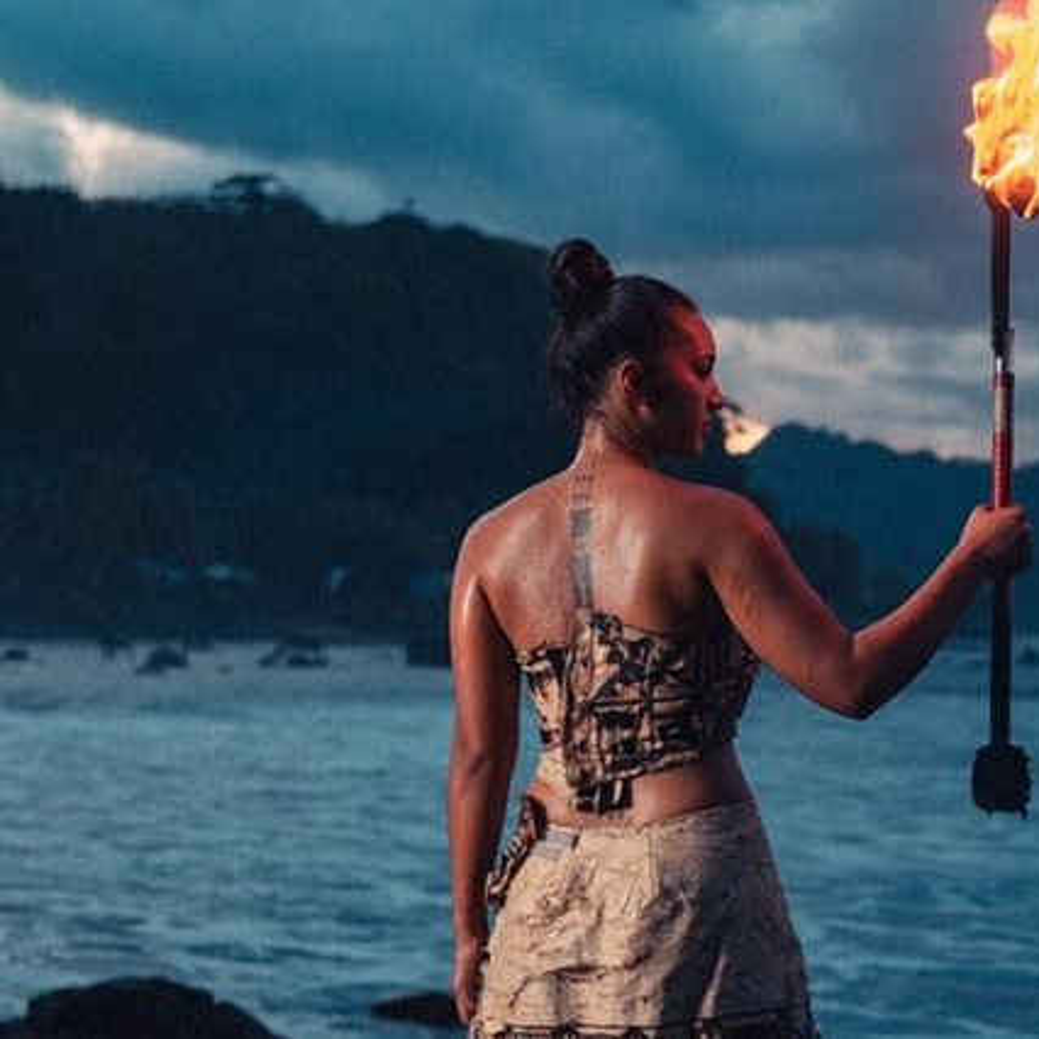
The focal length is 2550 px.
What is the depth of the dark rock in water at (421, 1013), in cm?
1079.7
